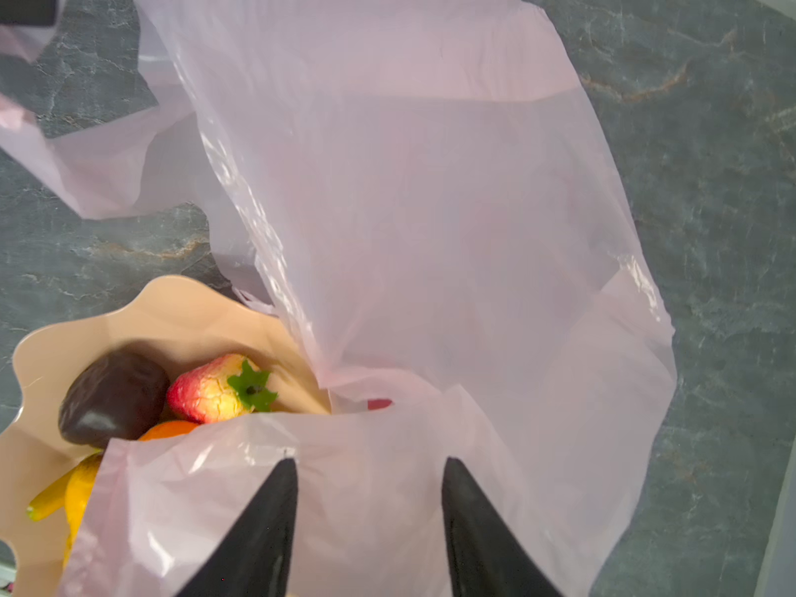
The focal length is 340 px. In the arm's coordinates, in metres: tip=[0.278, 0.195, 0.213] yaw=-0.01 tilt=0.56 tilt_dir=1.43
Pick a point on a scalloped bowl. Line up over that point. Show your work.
Scalloped bowl: pixel (179, 324)
Where the gripper would land: (347, 375)
Gap right in the picture ≈ -0.124 m
Gap up in the picture ≈ 0.040 m
Picture right, in the arm's axes = (cos(yaw), sin(yaw)) = (cos(-0.01), sin(-0.01)) = (1.000, -0.010)
Picture up, in the arm's axes = (-sin(yaw), cos(yaw)) = (0.010, 1.000)
Move = gap right * picture right + gap up * picture up = -0.124 * (1.000, -0.010) + 0.040 * (0.010, 1.000) = (-0.124, 0.041) m
Target = tip + move = (0.278, 0.195) + (-0.124, 0.041) = (0.154, 0.236) m
Distance to move = sqrt((-0.124)^2 + 0.041^2) = 0.131 m
Lined up before moving (within 0.02 m)? 0.131 >= 0.02, so no
